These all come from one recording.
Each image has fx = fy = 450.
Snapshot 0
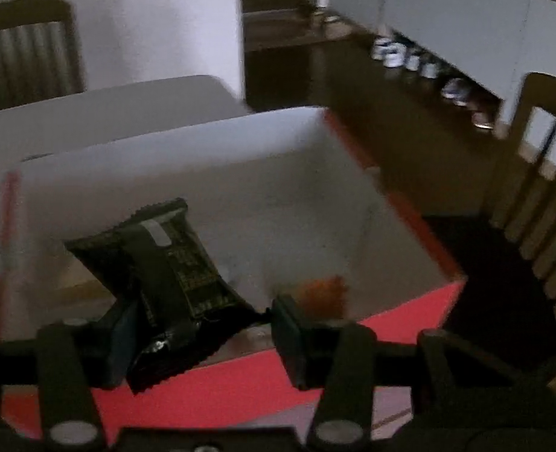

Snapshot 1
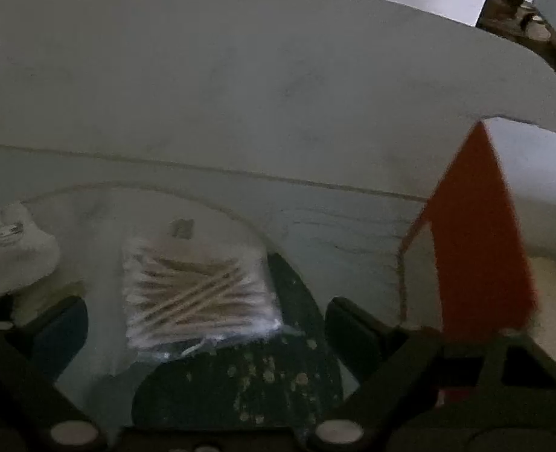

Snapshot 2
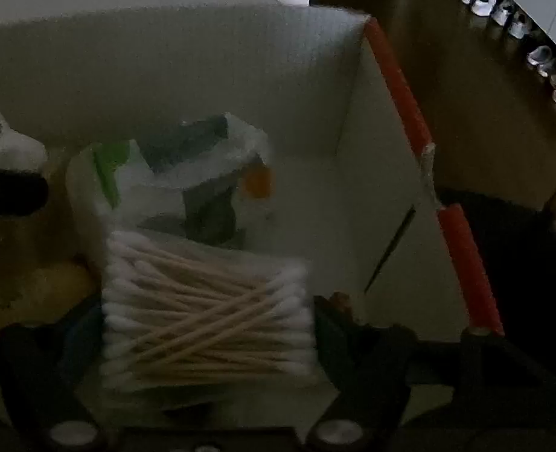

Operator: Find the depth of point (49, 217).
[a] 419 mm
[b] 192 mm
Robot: b
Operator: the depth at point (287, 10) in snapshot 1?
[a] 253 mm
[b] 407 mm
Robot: b
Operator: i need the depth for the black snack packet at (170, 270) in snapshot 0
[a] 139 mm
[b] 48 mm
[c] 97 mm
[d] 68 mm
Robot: a
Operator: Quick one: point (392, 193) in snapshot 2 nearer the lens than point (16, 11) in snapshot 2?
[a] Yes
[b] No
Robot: a
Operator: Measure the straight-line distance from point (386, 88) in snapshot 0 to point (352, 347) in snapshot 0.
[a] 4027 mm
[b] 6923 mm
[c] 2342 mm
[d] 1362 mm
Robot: c
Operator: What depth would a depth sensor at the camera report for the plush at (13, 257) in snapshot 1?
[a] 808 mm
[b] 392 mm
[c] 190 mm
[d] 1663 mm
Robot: c
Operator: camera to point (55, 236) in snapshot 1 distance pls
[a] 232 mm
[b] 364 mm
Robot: a
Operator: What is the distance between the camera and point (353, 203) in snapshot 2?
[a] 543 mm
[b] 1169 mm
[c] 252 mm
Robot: c
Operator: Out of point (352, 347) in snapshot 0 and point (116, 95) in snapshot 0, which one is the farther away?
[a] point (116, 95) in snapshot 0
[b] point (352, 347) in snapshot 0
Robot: a
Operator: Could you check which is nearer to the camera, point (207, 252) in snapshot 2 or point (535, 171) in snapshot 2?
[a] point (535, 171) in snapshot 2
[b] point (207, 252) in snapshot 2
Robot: b
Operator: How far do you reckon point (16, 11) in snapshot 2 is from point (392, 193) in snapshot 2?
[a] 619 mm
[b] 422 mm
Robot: b
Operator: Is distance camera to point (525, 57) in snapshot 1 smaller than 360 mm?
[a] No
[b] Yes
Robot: a
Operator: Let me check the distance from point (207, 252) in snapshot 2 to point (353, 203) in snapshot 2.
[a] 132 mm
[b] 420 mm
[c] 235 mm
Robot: a
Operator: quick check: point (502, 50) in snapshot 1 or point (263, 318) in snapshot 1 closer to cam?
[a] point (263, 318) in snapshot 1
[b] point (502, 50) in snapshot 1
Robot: a
